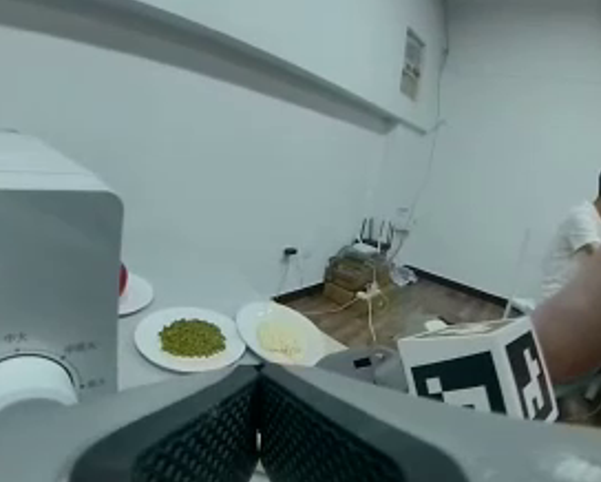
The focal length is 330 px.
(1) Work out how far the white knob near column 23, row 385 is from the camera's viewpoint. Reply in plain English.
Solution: Looking through the camera, the white knob near column 23, row 385 is about 89 mm away.
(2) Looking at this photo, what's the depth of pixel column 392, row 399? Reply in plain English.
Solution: The picture puts pixel column 392, row 399 at a depth of 80 mm.
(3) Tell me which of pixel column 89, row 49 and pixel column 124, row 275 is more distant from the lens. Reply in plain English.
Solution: Measured from the camera, the farther of pixel column 89, row 49 and pixel column 124, row 275 is pixel column 89, row 49.
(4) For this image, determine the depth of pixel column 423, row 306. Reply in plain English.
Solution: The distance from the camera to pixel column 423, row 306 comes out to 2720 mm.
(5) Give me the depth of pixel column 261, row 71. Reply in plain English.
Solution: The range from the camera to pixel column 261, row 71 is 1540 mm.
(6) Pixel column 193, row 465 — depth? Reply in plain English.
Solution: In this image, the depth of pixel column 193, row 465 is roughly 71 mm.
